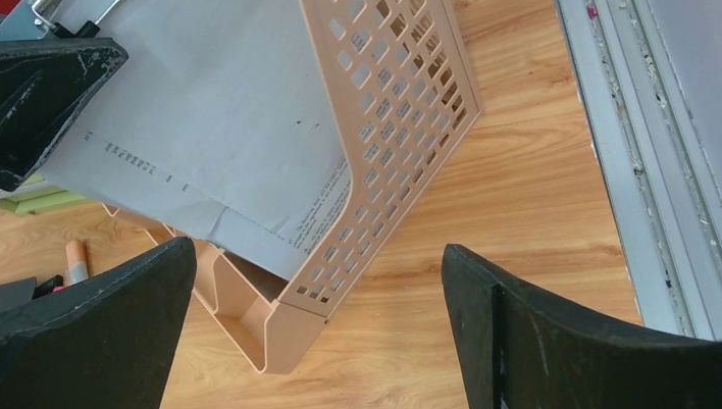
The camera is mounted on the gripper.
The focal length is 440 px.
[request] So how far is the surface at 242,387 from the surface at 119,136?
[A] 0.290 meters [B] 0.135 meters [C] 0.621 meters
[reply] [A] 0.290 meters
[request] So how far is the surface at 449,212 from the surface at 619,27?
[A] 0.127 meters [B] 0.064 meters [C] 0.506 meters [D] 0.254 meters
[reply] [D] 0.254 meters
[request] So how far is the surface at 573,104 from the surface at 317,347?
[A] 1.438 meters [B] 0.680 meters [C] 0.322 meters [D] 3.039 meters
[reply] [C] 0.322 meters
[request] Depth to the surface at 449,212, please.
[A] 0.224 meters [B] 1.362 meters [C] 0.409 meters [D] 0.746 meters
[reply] [C] 0.409 meters
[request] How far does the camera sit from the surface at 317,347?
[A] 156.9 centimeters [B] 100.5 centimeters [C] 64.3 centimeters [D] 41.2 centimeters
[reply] [D] 41.2 centimeters
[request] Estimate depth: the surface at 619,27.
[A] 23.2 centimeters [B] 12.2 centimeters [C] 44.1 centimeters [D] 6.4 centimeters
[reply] [C] 44.1 centimeters
